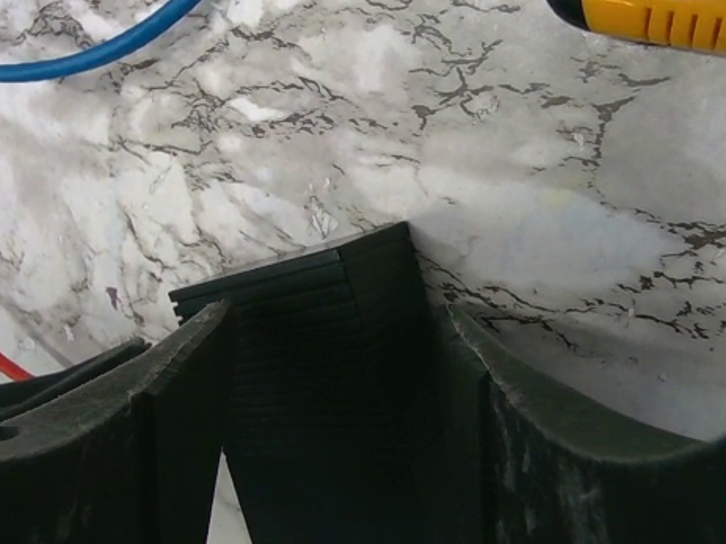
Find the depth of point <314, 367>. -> 0.147 metres
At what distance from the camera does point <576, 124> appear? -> 0.123 metres
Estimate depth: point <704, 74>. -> 0.108 metres
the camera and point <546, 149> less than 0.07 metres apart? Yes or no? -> no
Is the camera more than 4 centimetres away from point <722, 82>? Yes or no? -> yes
